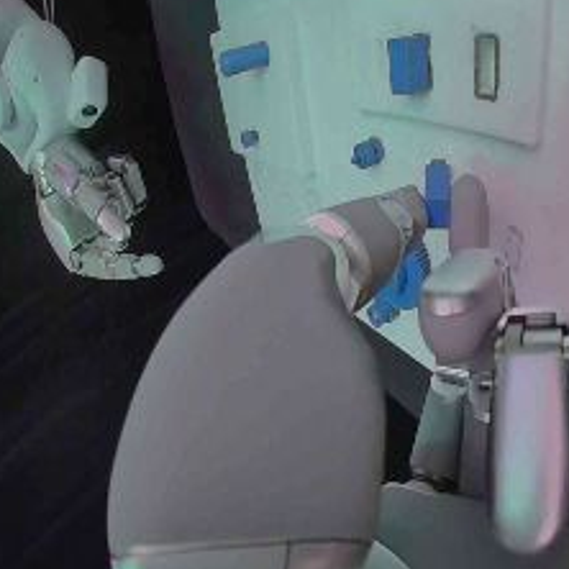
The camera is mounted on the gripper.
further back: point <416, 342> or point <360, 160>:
point <416, 342>
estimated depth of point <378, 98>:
7.7 inches
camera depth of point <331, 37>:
8.6 inches
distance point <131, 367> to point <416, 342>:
36.7 inches
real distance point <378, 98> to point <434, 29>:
2.1 inches
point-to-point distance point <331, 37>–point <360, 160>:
2.9 inches
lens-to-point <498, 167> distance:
5.9 inches
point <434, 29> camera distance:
5.7 inches
